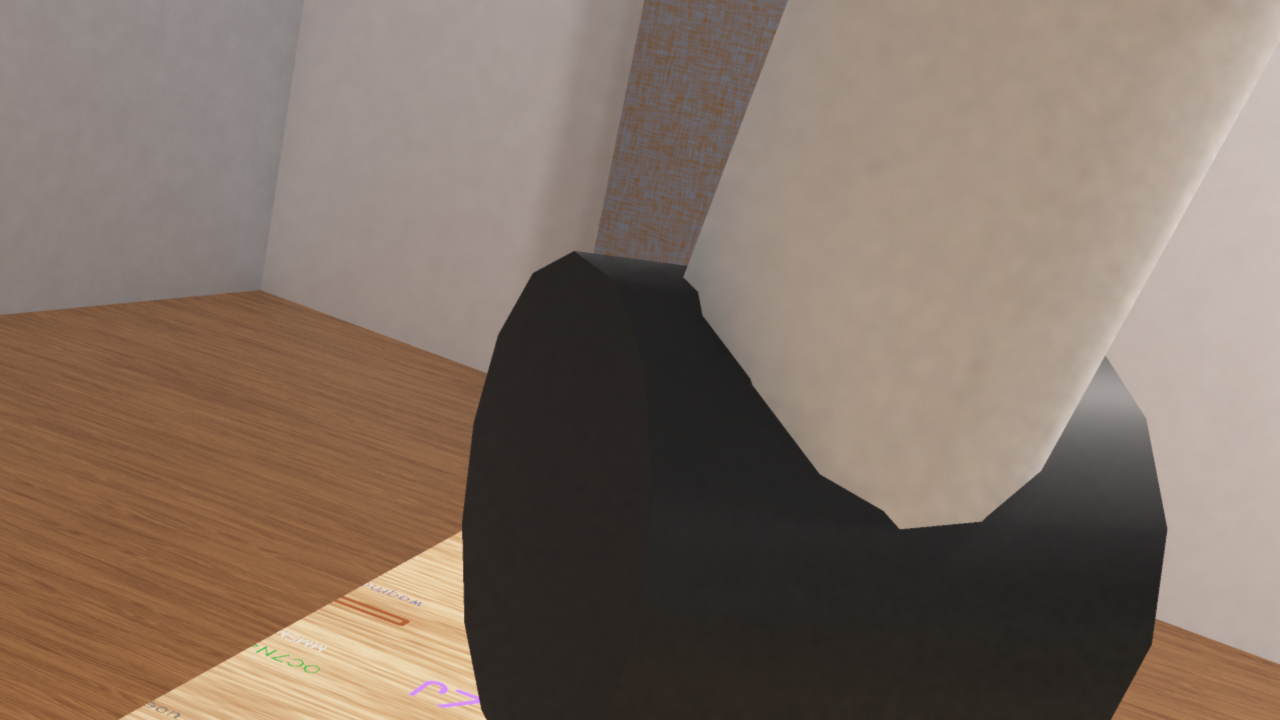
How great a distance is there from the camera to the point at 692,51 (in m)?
3.503

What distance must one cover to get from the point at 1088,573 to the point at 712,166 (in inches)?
129.04

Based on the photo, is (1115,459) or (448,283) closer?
(1115,459)

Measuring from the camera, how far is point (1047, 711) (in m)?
0.294

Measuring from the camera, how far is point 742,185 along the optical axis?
0.267 metres

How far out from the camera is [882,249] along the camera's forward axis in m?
0.246

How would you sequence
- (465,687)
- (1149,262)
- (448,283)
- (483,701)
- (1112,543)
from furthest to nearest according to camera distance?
1. (448,283)
2. (465,687)
3. (483,701)
4. (1112,543)
5. (1149,262)

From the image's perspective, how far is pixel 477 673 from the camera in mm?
320

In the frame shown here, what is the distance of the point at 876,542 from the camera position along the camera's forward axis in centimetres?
26.7

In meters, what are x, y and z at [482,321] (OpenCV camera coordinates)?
(-0.425, -0.104, 4.176)

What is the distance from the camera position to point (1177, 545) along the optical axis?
131.02 inches

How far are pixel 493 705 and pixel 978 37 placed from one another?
0.163 m

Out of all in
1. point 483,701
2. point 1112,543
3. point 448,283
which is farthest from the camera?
point 448,283

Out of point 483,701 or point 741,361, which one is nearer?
point 741,361

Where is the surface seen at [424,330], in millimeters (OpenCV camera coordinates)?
(-595, -81, 4277)

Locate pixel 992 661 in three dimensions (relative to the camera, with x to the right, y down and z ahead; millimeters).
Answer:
(64, 55, 282)

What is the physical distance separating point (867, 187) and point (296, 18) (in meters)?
4.338

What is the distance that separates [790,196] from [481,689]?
0.127 meters

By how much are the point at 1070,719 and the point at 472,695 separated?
37.6cm

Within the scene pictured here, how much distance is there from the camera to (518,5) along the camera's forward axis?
4012 mm

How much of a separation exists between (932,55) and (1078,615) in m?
0.114

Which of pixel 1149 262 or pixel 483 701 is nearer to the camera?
pixel 1149 262

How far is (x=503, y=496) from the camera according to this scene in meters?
0.316
